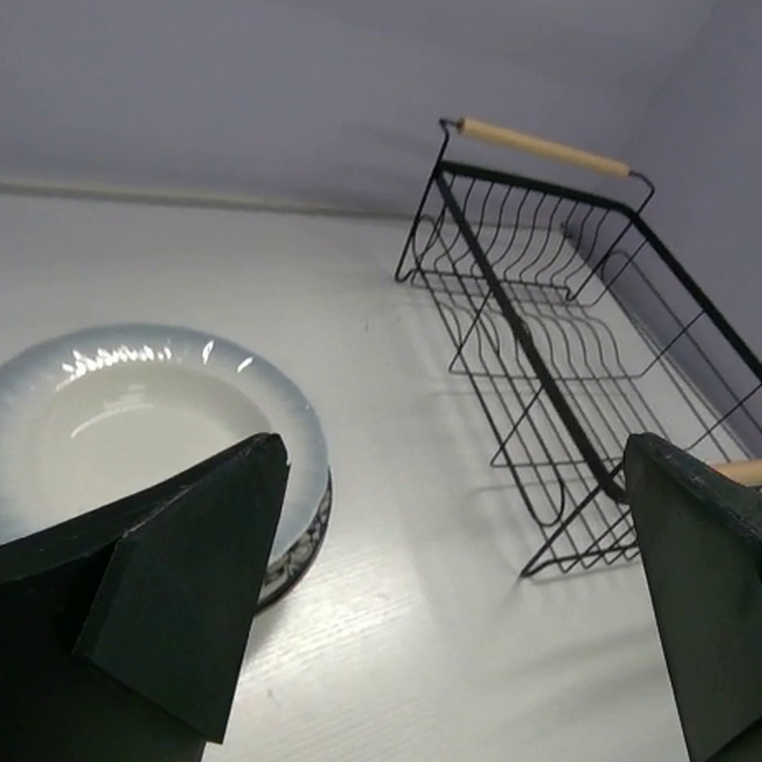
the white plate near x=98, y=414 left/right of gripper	left
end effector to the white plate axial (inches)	7
